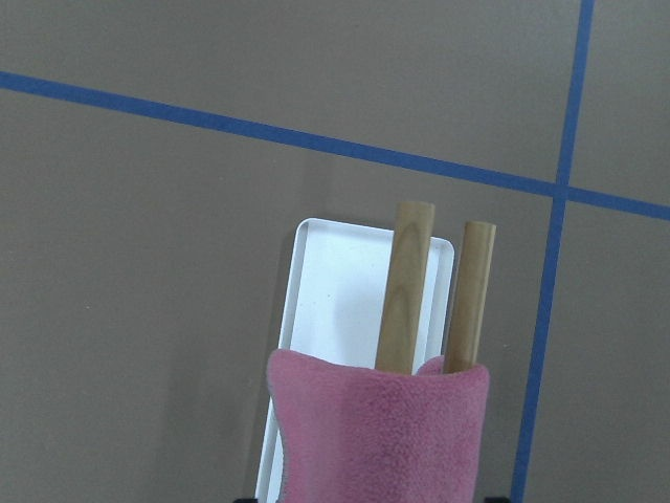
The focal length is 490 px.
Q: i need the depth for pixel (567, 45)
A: about 34.8 cm
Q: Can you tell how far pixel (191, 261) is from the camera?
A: about 30.5 cm
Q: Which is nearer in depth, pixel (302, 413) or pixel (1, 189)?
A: pixel (302, 413)
